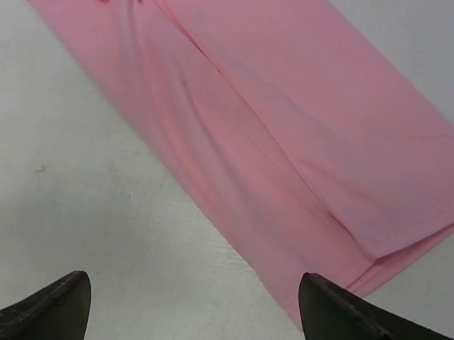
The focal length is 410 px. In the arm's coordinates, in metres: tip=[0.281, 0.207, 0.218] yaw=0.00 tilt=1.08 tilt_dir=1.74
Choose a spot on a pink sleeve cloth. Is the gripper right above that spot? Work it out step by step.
Pink sleeve cloth: pixel (306, 148)
Going straight down, the gripper lands at: (265, 290)
Gap right in the image ≈ 0.040 m
Gap up in the image ≈ 0.123 m
Image right, in the arm's axes = (cos(yaw), sin(yaw)) = (cos(0.00), sin(0.00)) = (1.000, 0.000)
Image up, in the arm's axes = (-sin(yaw), cos(yaw)) = (0.000, 1.000)
Move = gap right * image right + gap up * image up = 0.040 * (1.000, 0.000) + 0.123 * (0.000, 1.000) = (0.040, 0.123) m
New position = tip + move = (0.281, 0.207) + (0.040, 0.123) = (0.321, 0.330) m
Length of the move = sqrt(0.040^2 + 0.123^2) = 0.129 m
Lined up (within 0.02 m)? 0.129 >= 0.02, so no
